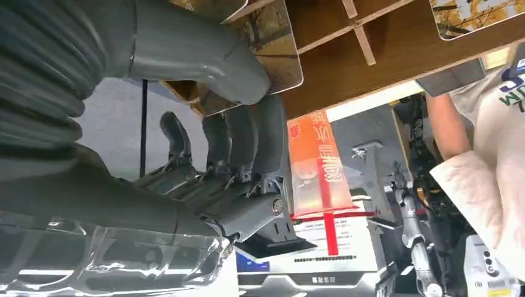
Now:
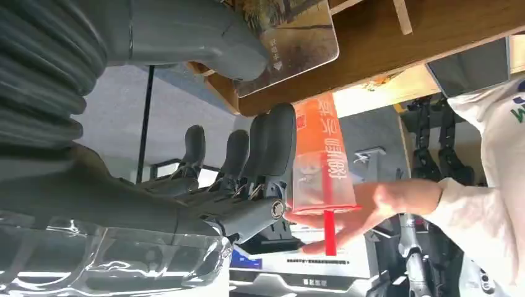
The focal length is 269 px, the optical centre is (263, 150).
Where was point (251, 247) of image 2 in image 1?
[257, 251]
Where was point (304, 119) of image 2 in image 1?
[299, 128]
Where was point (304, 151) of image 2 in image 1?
[300, 158]
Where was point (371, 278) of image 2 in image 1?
[379, 271]
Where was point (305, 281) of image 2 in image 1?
[314, 280]
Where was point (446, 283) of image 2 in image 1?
[451, 270]
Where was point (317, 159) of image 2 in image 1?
[313, 165]
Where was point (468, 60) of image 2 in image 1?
hidden
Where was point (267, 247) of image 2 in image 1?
[273, 249]
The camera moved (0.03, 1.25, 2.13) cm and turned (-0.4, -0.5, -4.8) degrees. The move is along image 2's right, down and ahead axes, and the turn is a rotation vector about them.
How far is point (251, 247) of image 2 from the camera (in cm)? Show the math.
In image 1: (257, 251)
Lens distortion: small
Without the rotation = (257, 251) rotated by (0.4, 0.5, 4.8) degrees = (251, 248)
Shift in y = 248 - 247 = 1 px, too small to triangulate
Estimated depth ≈ 110.3 cm
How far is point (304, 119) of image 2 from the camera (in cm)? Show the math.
In image 1: (299, 128)
Lens distortion: small
Without the rotation = (299, 128) rotated by (0.4, 0.5, 4.8) degrees = (303, 129)
Shift in y = 129 - 119 = 10 px
Pixels from centre = 129 - 150 = -21 px
Depth = (focal length · move down - pixels from centre · move ahead) / shift = (269 · 1.25 - (-21) · 2.13) / 10 = (336.25 - (-44.73)) / 10 = 380.98 / 10 = 38.1 cm
